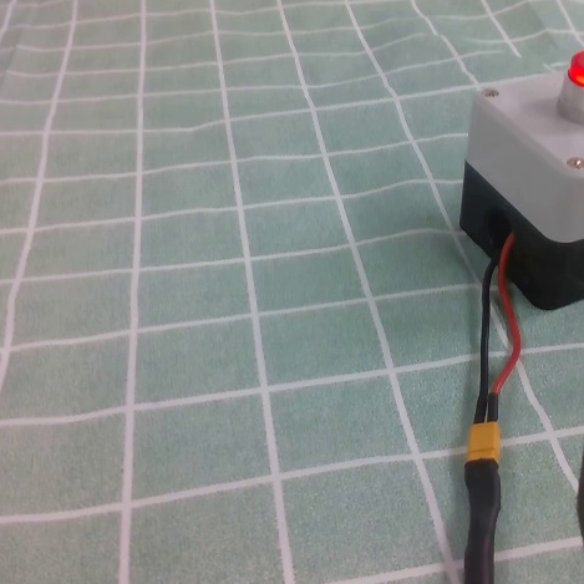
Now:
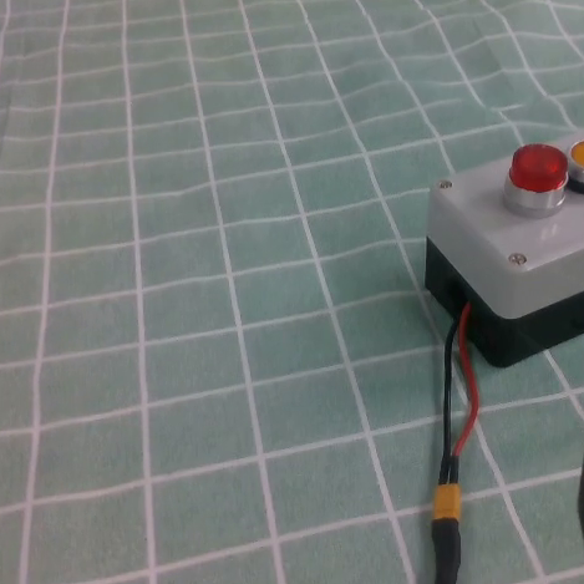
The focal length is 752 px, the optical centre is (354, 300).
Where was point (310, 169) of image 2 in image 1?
[335, 111]
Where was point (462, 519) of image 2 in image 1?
[502, 464]
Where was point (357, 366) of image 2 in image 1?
[381, 301]
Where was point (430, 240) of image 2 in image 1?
[469, 167]
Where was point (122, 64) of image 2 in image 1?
[140, 12]
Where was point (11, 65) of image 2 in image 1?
[24, 11]
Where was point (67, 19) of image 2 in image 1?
out of view
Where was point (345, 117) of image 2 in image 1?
[375, 67]
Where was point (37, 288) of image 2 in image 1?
[25, 211]
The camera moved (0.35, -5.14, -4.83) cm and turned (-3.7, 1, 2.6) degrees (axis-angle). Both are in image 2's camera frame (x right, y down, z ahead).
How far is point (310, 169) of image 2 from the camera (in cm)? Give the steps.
In image 1: (335, 111)
Lens distortion: small
With the camera's turn undone = (335, 111) rotated by (3.7, -1, -2.6) degrees = (312, 60)
Shift in y = 60 − 169 = -109 px
Pixels from centre = 60 − 300 = -240 px
Depth = (focal length × move down − pixels from centre × move ahead) / shift = (752 × (-5.14) − (-240) × (-4.83)) / (-109) = (-3865.28 − 1159.2) / (-109) = -5024.48 / (-109) = 46.1 cm
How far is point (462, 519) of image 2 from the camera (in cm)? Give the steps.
In image 1: (502, 464)
Lens distortion: small
With the camera's turn undone = (502, 464) rotated by (3.7, -1, -2.6) degrees = (493, 407)
Shift in y = 407 − 519 = -112 px
Pixels from centre = 407 − 300 = 107 px
Depth = (focal length × move down − pixels from centre × move ahead) / shift = (752 × (-5.14) − 107 × (-4.83)) / (-112) = (-3865.28 − (-516.81)) / (-112) = -3348.47 / (-112) = 29.9 cm
